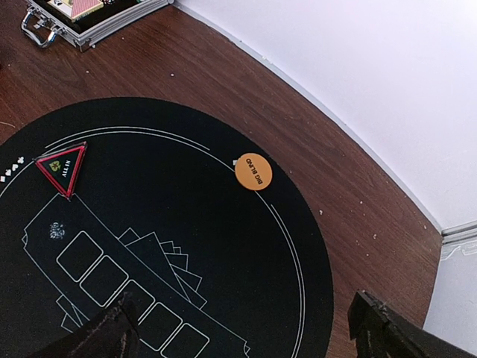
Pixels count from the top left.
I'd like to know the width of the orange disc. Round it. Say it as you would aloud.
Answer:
Five centimetres
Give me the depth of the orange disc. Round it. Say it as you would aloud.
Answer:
Thirty-one centimetres
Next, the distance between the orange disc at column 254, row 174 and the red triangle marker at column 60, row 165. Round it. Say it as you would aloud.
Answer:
Twenty-three centimetres
